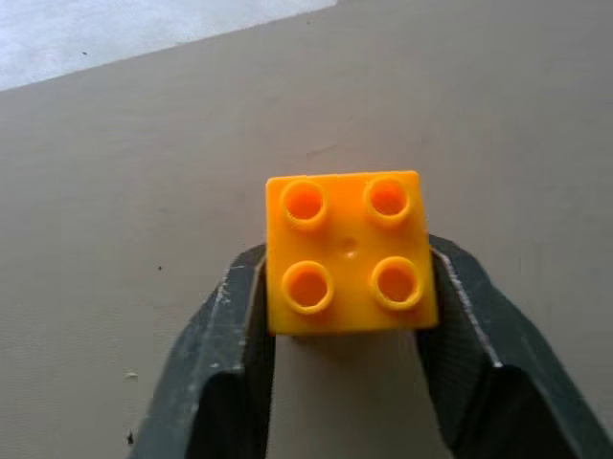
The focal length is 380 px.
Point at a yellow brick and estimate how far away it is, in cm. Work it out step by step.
Pixel: (347, 251)
Endpoints: (265, 257), (430, 248)
Size in pixels = sqrt((430 - 265)^2 + (257 - 248)^2) = 165 px
True size: about 3.4 cm
Depth = focal length * true size / size in pixels = 380 * 3.4 / 165 = 7.8 cm
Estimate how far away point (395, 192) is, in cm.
8.3
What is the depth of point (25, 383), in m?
0.103
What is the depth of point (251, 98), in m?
0.131
